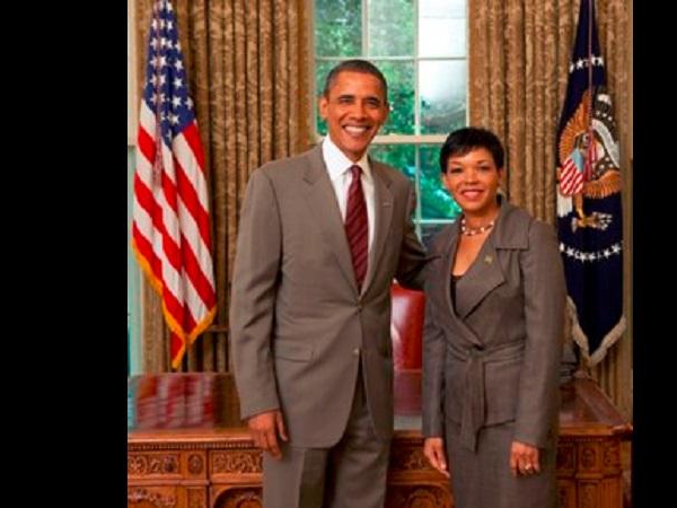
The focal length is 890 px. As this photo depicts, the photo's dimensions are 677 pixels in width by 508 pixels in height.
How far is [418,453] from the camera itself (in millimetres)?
2276

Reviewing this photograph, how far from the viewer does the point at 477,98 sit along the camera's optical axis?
14.8 feet

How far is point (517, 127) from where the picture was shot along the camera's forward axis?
4410 millimetres

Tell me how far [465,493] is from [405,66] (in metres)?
3.18

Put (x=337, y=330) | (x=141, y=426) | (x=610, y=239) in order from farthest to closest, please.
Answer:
(x=610, y=239) → (x=141, y=426) → (x=337, y=330)

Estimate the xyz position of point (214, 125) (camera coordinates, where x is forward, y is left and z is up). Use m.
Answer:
(4.48, 0.62, 0.64)

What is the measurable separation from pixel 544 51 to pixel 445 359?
8.92 feet

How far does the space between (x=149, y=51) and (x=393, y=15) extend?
4.35 feet

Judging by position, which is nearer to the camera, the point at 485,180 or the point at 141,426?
the point at 485,180

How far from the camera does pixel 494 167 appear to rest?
208cm

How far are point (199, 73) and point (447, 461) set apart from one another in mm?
2887

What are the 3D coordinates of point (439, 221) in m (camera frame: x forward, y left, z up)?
(4.85, -0.55, 0.18)

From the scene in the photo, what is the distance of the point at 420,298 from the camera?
331 centimetres

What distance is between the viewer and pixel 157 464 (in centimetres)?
235

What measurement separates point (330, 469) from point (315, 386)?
0.20 meters

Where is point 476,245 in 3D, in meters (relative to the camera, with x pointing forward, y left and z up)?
(2.11, -0.33, 0.02)

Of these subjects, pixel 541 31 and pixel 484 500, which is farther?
pixel 541 31

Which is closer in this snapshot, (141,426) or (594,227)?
(141,426)

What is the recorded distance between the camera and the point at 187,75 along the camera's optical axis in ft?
14.6

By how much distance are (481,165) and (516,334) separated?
400 millimetres

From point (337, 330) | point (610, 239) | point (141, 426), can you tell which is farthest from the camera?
point (610, 239)

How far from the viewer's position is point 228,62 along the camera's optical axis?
4451mm

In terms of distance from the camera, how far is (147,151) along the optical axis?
167 inches
